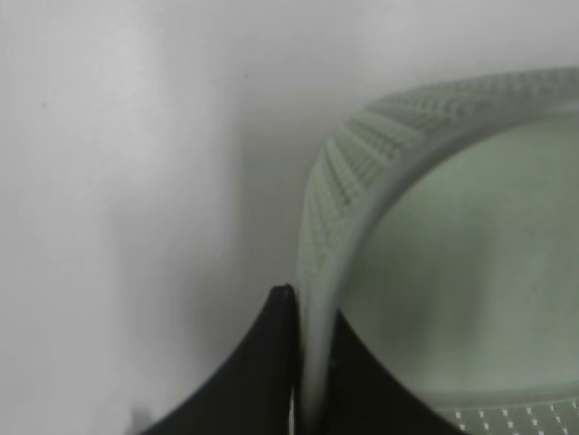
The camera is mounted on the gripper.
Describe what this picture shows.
A blurry close-up shows part of a pale green container with a rounded rim and perforated sides, with dark gripper fingers at its edge against a light grey surface.

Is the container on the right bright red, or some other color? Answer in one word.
Green

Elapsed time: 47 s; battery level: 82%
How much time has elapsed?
47 seconds

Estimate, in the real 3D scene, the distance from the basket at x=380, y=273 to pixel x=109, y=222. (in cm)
11.2 cm

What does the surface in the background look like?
It is a plain, pale grey or whitish surface with soft shadows on it.

